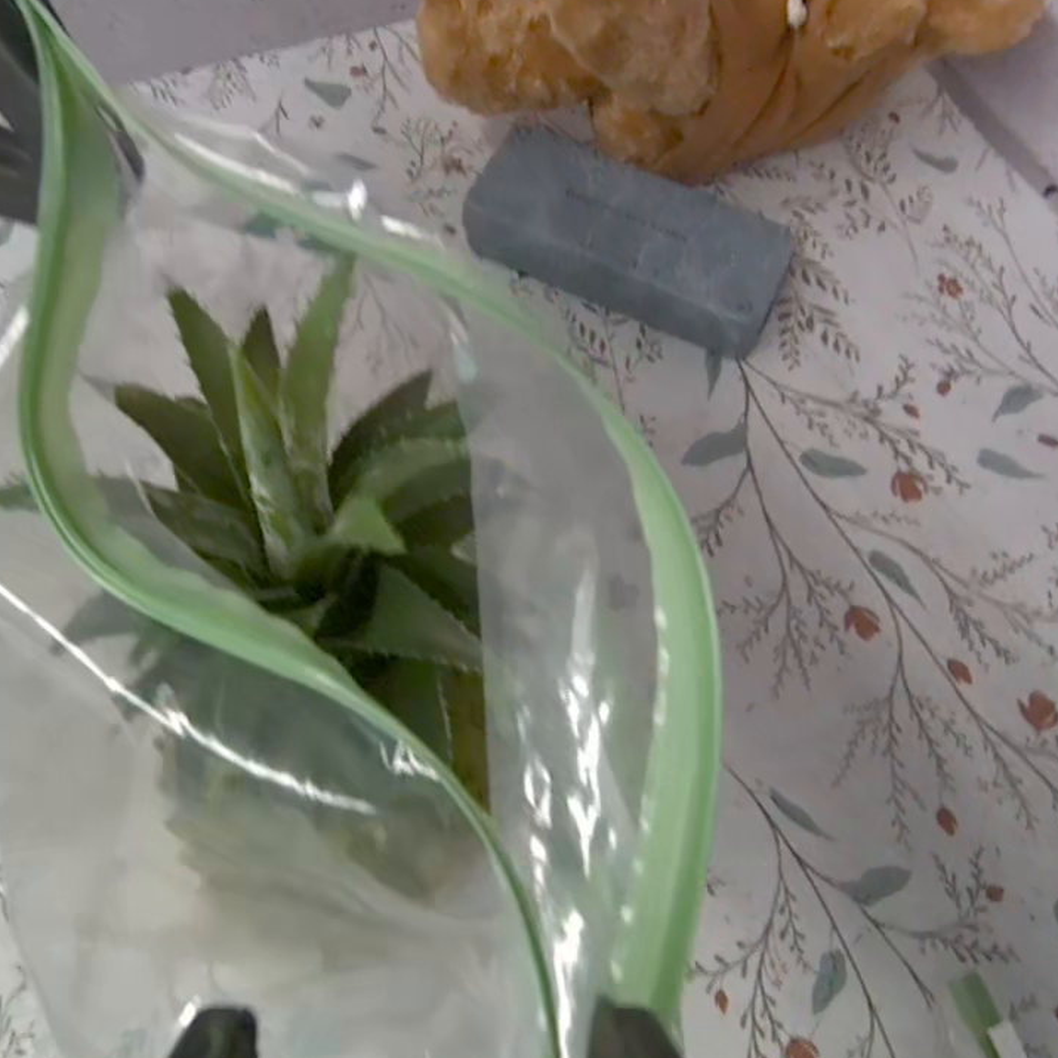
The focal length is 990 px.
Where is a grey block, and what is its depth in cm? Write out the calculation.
Location: (629, 258)
Endpoints: (476, 179), (777, 299)
Span in the image = √((777 − 476)² + (299 − 179)²) = 324 px
Physical span ≈ 16.3 cm
Distance from the camera = focal length × physical span ÷ span in the image = 990 × 16.3 ÷ 324 = 49.8 cm
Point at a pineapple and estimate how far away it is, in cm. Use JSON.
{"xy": [321, 512], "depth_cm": 20.1}
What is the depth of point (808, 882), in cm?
38.2
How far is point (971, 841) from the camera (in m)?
0.390
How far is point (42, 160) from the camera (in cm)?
16.8
